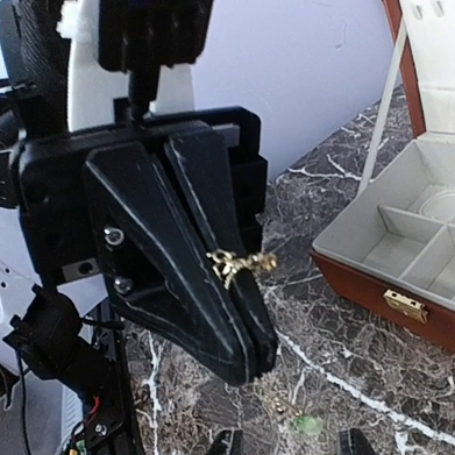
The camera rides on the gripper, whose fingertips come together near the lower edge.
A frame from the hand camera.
Determine how far the end effector tips are from the gold clasp seen at (411, 307). (Unit: m)
Answer: 0.185m
